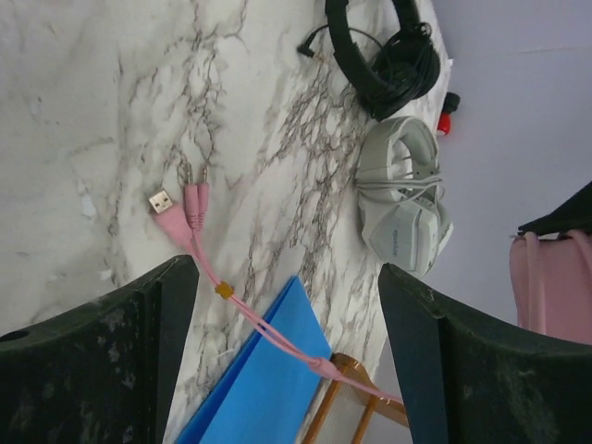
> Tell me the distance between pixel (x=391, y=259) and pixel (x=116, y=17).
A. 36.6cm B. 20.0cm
A. 36.6cm
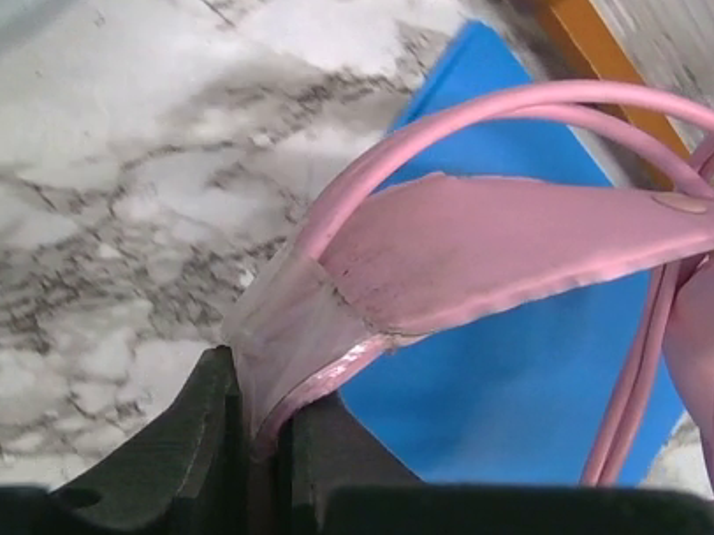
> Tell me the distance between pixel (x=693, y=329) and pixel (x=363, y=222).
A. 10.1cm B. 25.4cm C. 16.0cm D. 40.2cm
A. 10.1cm
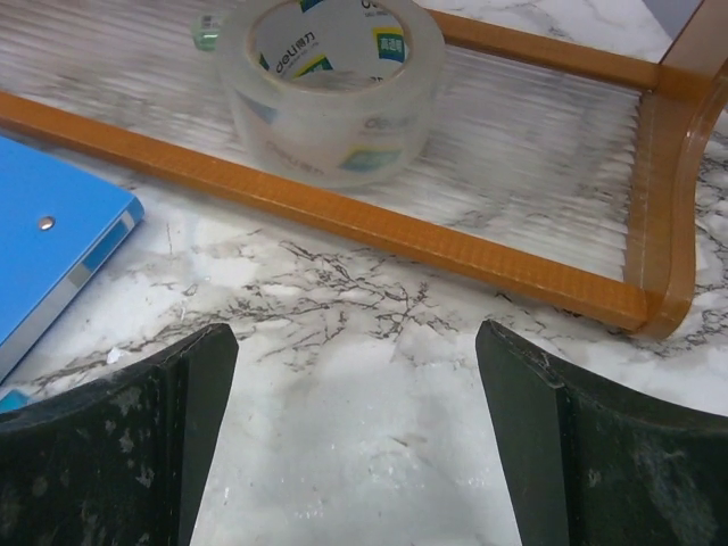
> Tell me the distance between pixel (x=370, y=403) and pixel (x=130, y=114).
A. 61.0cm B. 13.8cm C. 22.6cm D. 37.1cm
C. 22.6cm
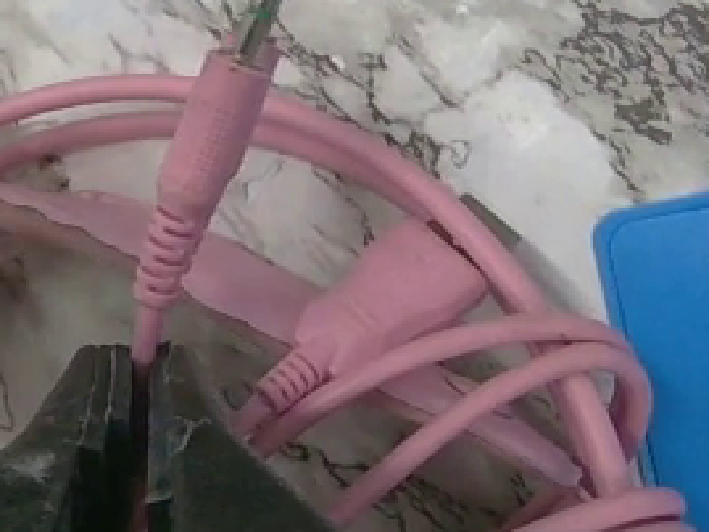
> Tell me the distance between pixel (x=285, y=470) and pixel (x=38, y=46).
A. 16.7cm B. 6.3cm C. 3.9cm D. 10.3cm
D. 10.3cm
